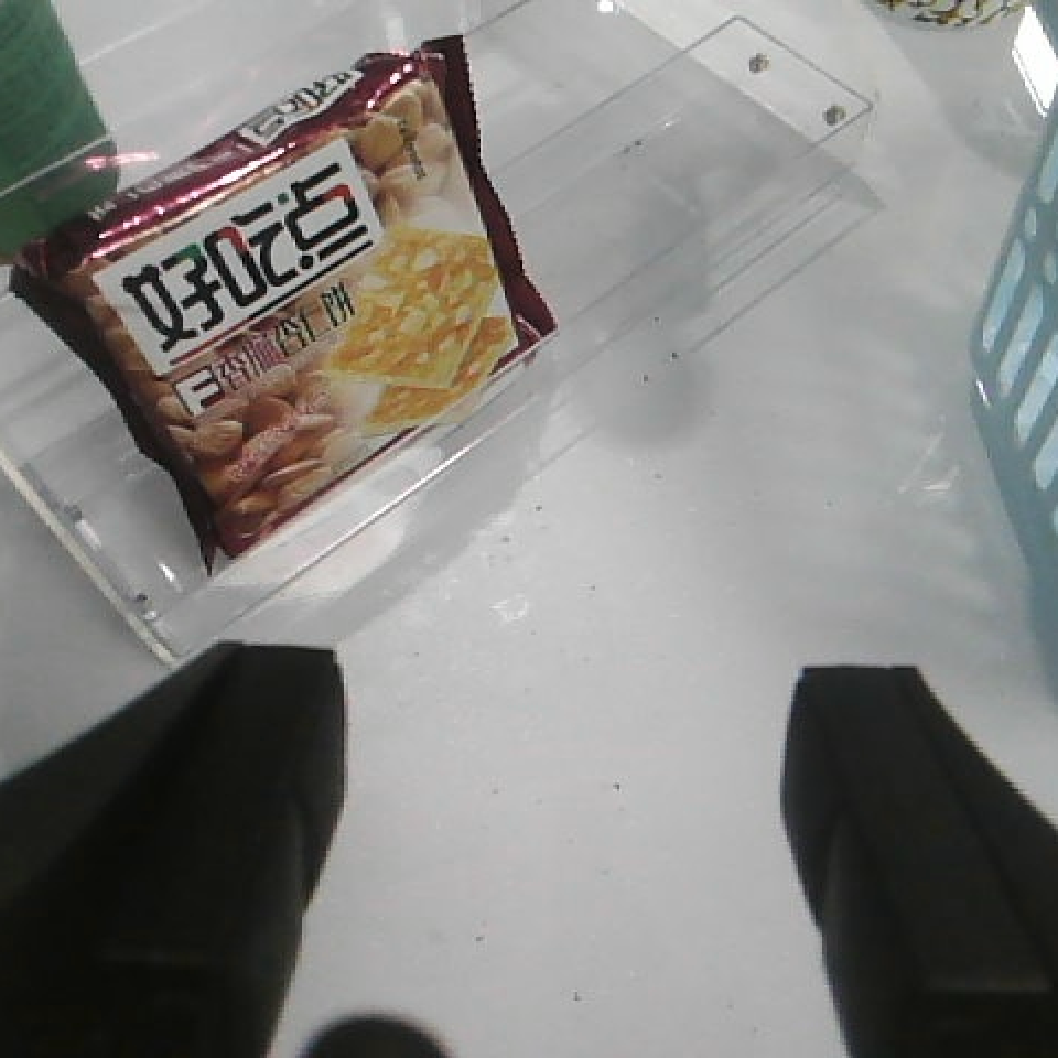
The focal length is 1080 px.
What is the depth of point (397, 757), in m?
0.342
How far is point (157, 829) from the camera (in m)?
0.085
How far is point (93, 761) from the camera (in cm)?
8.7
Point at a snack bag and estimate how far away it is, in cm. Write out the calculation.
Pixel: (305, 296)
Opposite edges: (119, 408), (490, 185)
Span in the image = √((490 − 119)² + (408 − 185)²) = 433 px
True span ≈ 13.5 cm
Distance from the camera = focal length × true span ÷ span in the image = 1080 × 13.5 ÷ 433 = 33.7 cm
